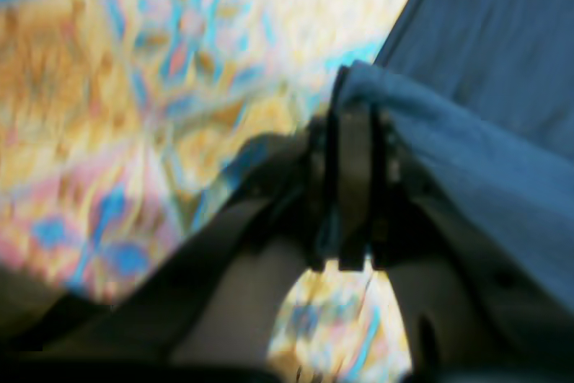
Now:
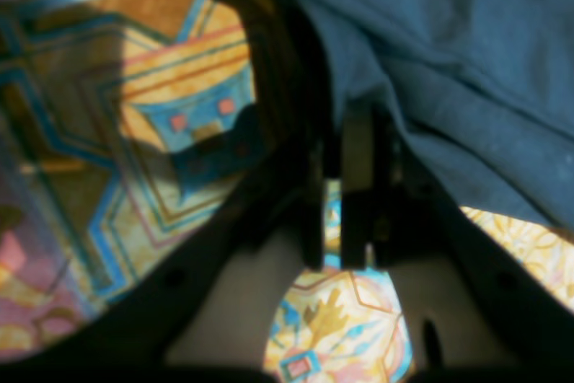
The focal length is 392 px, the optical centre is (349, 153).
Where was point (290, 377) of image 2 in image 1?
[299, 320]
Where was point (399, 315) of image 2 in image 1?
[366, 281]
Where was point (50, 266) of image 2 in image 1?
[175, 238]
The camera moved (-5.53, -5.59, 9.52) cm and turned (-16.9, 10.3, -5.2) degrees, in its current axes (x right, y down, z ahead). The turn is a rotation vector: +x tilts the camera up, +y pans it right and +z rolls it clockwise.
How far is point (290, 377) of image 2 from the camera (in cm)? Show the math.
Same point in image 1: (299, 320)
Lens distortion: small
With the camera's turn undone = (299, 320) rotated by (16.9, -10.3, 5.2) degrees = (222, 191)
Disparity in y = 191 − 377 = -186 px
Pixels from centre = 191 − 153 = 38 px
Depth = (focal length × move down − pixels from centre × move ahead) / disparity = (392 × (-5.59) − 38 × 9.52) / (-186) = (-2191.28 − 361.76) / (-186) = -2553.04 / (-186) = 13.7 cm
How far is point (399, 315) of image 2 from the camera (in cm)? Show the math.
Same point in image 1: (366, 281)
Lens distortion: small
With the camera's turn undone = (366, 281) rotated by (16.9, -10.3, 5.2) degrees = (290, 159)
Disparity in y = 159 − 315 = -156 px
Pixels from centre = 159 − 153 = 6 px
Depth = (focal length × move down − pixels from centre × move ahead) / disparity = (392 × (-5.59) − 6 × 9.52) / (-156) = (-2191.28 − 57.12) / (-156) = -2248.4 / (-156) = 14.4 cm
